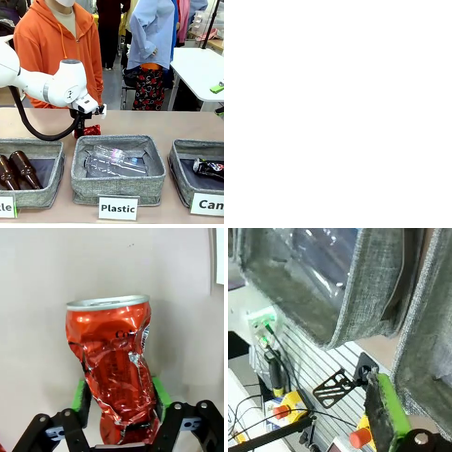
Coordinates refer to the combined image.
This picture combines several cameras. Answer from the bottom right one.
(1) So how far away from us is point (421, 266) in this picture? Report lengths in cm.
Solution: The camera is 41.6 centimeters from point (421, 266).
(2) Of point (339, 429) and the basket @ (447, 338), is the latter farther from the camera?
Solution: nope
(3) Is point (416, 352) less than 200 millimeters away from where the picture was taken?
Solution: nope
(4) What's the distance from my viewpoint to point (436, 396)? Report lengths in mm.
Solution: It's roughly 411 millimeters from the lens.
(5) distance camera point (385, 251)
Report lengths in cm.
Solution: It's 36.3 centimeters away.
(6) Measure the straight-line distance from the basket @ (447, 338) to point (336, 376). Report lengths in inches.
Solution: It's about 15.4 inches.
